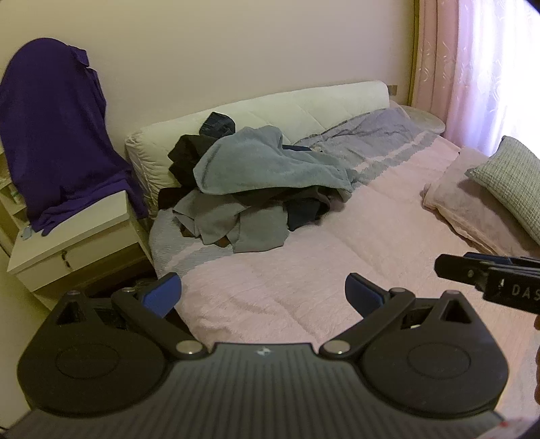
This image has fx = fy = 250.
The grey-blue garment at (267, 162) and the pink bed at (304, 270) are 12.1 in apart.
Relative to the camera, the white bedside cabinet at (74, 243) sits at a depth of 26.0 in.
How much farther the grey-striped blanket at (371, 142) is than the grey-blue garment at (267, 162) from the camera: 16.8 in.
From the look of it, the pink bed at (304, 270) is 25.6 in from the camera.
The additional distance from the camera to the point at (385, 68), beyond the point at (121, 66), is 24.4 in.
Of the headboard at (270, 111) and the point at (226, 153), the more remote from the camera is the headboard at (270, 111).
